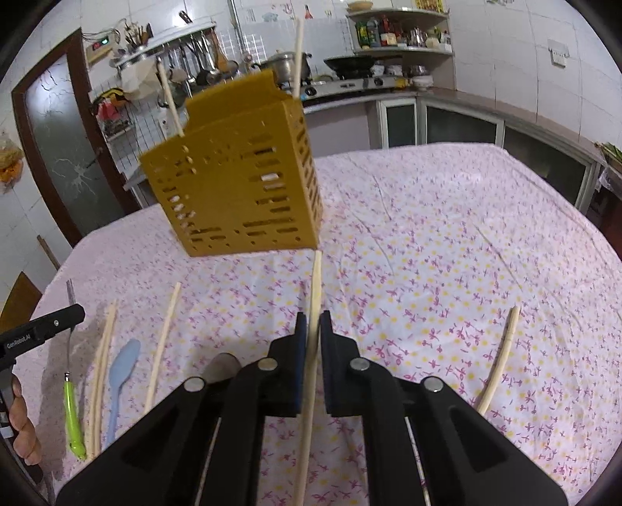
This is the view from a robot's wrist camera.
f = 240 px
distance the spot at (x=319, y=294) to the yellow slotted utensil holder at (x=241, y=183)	11 centimeters
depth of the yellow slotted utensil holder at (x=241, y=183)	18 centimeters
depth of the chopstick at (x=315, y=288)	14 centimeters
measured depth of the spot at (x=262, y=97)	20 centimeters
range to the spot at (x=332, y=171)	33 centimeters
